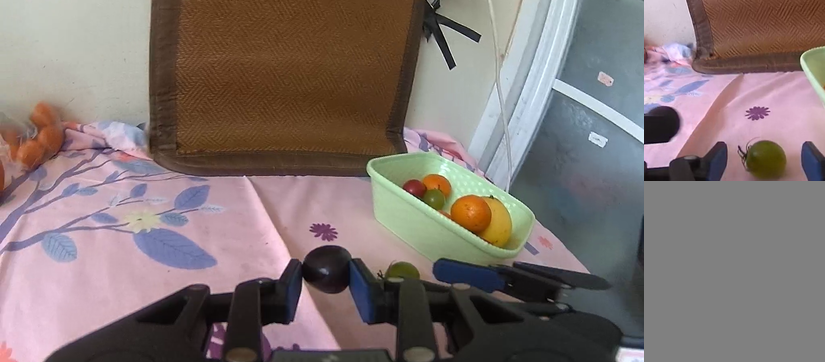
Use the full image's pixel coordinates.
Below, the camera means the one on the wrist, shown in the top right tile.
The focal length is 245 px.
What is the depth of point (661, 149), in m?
0.217
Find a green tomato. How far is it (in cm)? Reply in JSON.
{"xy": [766, 160], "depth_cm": 16.4}
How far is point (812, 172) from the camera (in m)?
0.103
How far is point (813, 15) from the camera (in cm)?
39.1
